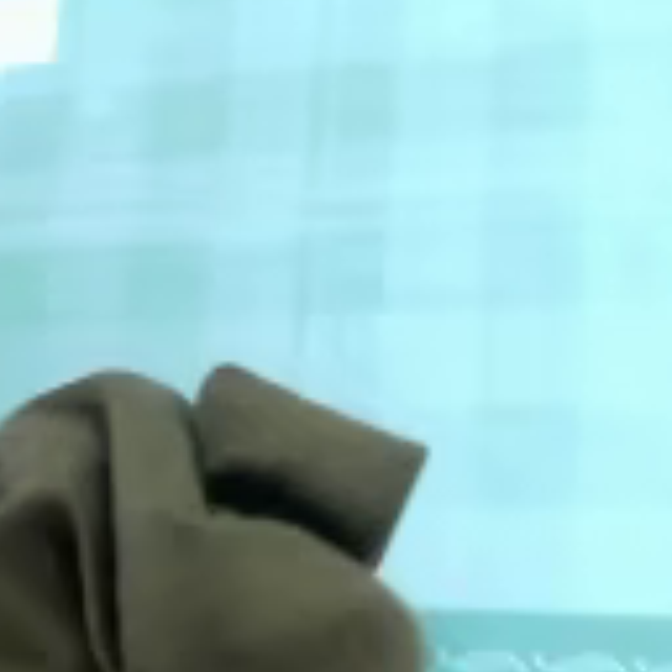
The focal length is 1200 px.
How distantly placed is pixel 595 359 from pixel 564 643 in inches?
4.39

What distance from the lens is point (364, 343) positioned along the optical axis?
1.672ft

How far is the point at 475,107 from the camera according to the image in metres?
0.535

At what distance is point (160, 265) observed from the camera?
0.546 m

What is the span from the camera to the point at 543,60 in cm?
53.6

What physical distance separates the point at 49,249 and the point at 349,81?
0.515 feet

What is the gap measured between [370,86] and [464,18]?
5.0 centimetres

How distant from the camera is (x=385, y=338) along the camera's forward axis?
0.508m

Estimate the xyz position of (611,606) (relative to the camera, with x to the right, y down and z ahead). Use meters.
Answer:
(0.102, 0.100, 0.448)

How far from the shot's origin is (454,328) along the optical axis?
1.646 feet

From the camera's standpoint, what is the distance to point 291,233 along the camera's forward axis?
53.5cm

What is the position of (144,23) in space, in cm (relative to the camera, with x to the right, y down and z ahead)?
(-9.3, -15.0, 59.5)

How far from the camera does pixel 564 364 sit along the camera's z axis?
0.486 metres

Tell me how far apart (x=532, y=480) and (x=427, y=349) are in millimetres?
70

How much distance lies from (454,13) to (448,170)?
0.077 m

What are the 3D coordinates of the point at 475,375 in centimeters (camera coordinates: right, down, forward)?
(5.6, 1.6, 49.3)

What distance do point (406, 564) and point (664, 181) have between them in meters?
0.184

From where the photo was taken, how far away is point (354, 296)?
1.697ft
